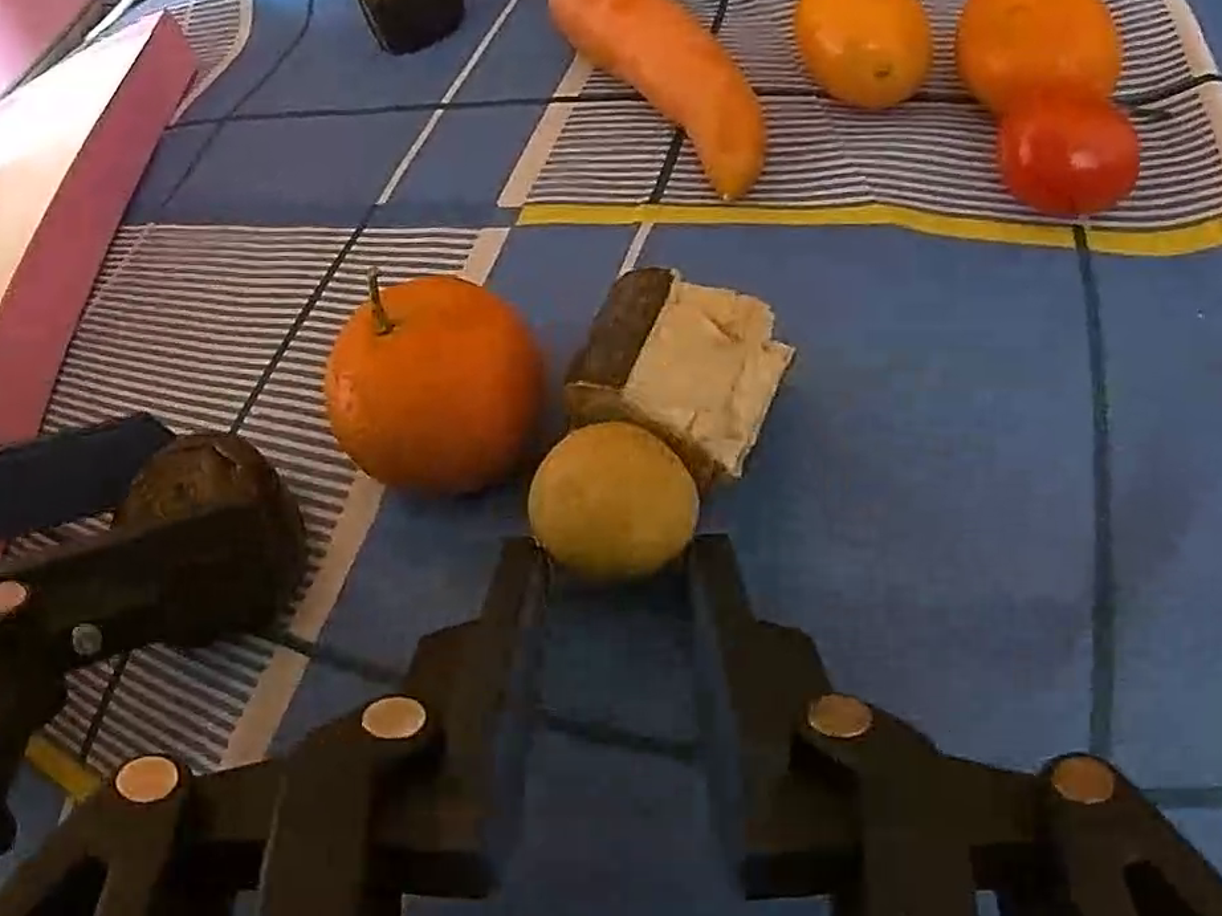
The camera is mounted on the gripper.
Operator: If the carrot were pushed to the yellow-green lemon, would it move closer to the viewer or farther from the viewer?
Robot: Closer.
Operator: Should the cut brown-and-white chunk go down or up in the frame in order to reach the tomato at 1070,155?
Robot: Up.
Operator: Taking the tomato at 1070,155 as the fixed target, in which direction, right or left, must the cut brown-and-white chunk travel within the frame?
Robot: Right.
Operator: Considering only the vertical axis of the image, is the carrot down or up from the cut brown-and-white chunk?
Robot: Up.
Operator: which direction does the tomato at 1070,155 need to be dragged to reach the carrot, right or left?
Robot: Left.
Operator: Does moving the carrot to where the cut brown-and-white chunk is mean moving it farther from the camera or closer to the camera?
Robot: Closer.
